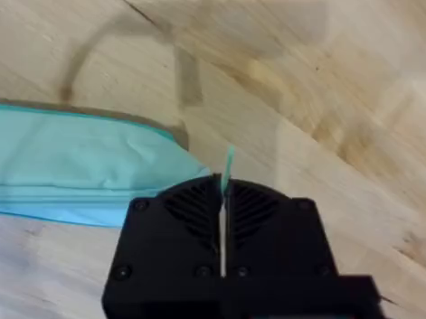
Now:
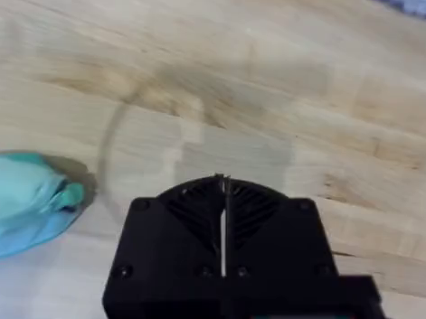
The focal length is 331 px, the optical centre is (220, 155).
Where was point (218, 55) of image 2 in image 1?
[378, 97]
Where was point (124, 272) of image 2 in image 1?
on the gripper
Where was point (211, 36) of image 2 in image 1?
[381, 77]
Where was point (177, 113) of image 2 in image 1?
[317, 137]
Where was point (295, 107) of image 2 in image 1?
[415, 166]
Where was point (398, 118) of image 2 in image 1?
out of view
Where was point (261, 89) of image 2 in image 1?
[397, 141]
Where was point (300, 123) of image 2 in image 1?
[413, 181]
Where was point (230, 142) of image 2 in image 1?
[348, 178]
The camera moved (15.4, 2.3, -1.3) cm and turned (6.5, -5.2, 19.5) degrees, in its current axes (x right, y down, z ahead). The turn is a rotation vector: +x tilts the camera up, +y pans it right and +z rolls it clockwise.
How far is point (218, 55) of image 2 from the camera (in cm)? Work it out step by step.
Same point in image 1: (378, 97)
Lens distortion: small
Without the rotation = (378, 97) rotated by (-6.5, 5.2, -19.5) degrees = (389, 77)
Disparity in x = 389 - 218 = 171 px
Pixels from centre = 389 - 220 = 169 px
Depth = (focal length * move right - pixels from centre * move ahead) / disparity = (331 * 15.4 - 169 * (-1.3)) / 171 = (5097.4 - (-219.7)) / 171 = 5317.1 / 171 = 31.1 cm
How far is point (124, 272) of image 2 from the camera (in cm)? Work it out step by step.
Same point in image 1: it moves with the camera, so can't triangulate
Depth ~ 12.8 cm
